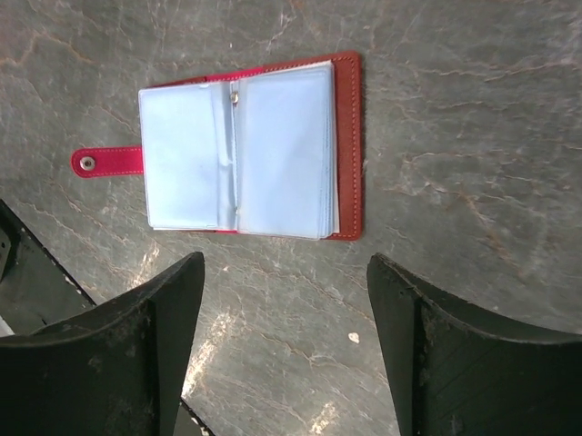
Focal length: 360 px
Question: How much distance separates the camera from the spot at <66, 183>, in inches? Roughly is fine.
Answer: 12in.

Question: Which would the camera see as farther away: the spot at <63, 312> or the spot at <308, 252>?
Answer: The spot at <63, 312> is farther.

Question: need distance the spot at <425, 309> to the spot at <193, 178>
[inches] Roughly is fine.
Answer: Close to 8in.

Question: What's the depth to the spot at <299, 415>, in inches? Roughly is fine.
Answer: Maybe 10in.

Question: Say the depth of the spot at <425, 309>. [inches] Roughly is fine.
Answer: The depth is 3in.

